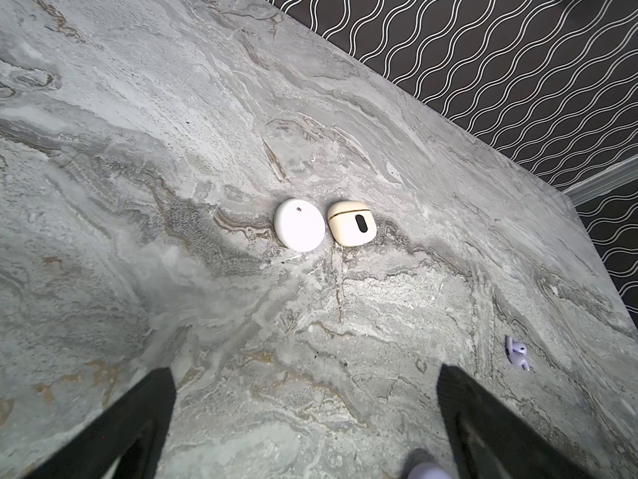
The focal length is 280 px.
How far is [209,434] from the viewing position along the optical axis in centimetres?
17.4

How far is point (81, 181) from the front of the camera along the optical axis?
0.189 metres

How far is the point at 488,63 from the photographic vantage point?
20.81 inches

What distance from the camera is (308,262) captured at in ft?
0.857

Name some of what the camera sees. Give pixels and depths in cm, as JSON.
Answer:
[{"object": "white round case", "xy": [299, 225], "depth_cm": 24.8}, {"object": "cream case", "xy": [351, 222], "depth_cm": 27.7}]

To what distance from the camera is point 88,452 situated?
6.5cm

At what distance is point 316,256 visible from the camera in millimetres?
269

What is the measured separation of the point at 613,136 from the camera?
659 mm

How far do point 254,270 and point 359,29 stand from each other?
1.539 feet

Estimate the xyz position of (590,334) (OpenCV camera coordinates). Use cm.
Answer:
(45.5, 14.9, 49.2)

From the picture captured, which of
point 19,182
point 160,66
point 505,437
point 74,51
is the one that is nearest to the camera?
point 505,437

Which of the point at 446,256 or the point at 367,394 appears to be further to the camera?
the point at 446,256

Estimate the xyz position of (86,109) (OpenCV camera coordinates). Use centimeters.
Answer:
(-18.7, -9.7, 20.9)

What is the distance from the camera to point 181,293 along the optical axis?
7.72 inches

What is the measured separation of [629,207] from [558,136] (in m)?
0.260

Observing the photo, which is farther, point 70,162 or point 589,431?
point 589,431

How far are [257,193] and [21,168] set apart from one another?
165 mm

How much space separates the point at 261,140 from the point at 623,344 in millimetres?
728
